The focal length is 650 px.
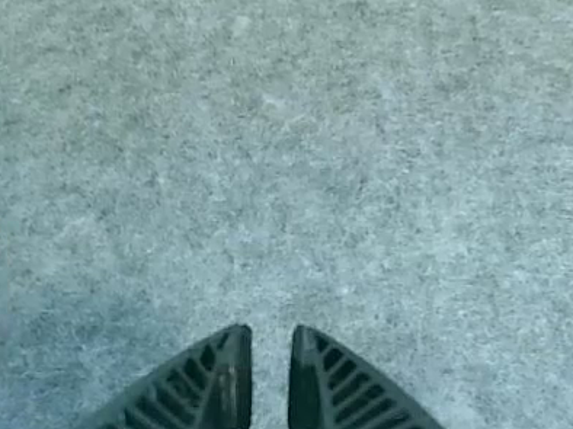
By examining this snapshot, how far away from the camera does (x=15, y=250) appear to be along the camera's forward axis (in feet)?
0.707

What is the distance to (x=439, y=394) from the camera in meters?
0.196

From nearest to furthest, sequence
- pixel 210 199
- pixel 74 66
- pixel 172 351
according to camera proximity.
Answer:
pixel 172 351 → pixel 210 199 → pixel 74 66

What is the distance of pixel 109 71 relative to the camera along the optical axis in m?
0.248

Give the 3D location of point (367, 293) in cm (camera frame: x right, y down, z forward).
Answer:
(2.6, 2.5, 21.0)

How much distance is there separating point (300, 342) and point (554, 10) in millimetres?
203

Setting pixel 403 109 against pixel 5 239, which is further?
pixel 403 109

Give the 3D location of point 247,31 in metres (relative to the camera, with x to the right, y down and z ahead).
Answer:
(-0.015, -0.071, 0.257)

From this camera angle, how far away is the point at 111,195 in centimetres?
22.4

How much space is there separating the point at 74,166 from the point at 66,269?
0.127ft

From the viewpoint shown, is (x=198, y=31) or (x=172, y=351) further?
(x=198, y=31)

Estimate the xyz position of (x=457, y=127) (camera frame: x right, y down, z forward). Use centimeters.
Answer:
(6.2, -3.2, 23.8)

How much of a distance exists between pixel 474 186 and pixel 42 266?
14.7 cm

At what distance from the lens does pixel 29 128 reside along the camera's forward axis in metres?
0.236

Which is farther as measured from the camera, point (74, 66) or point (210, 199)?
point (74, 66)

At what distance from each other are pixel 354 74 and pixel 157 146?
0.078 meters

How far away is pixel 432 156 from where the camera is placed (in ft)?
0.763

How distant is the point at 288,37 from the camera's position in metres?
0.256

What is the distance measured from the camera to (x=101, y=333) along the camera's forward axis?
20.3 centimetres

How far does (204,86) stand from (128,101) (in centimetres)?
2.8

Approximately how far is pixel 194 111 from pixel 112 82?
34mm

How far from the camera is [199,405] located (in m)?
0.102

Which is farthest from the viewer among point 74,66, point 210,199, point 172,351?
point 74,66
